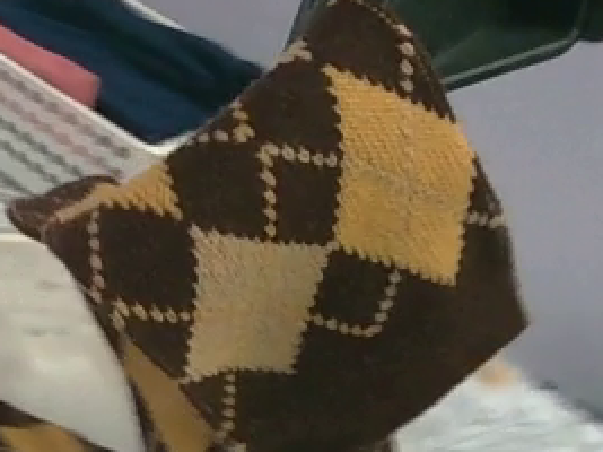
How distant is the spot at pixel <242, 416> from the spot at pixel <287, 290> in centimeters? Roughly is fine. ~3 cm
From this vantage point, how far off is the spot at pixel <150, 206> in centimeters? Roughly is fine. ~17 cm
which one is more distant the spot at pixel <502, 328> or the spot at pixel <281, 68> the spot at pixel <502, 328>
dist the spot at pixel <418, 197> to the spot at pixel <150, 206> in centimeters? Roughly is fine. ~5 cm
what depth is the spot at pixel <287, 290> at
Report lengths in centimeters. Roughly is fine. ~19 cm
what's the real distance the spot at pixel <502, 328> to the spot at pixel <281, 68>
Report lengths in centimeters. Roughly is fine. ~8 cm
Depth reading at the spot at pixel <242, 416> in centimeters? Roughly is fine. ~20 cm
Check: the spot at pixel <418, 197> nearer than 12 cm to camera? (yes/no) no
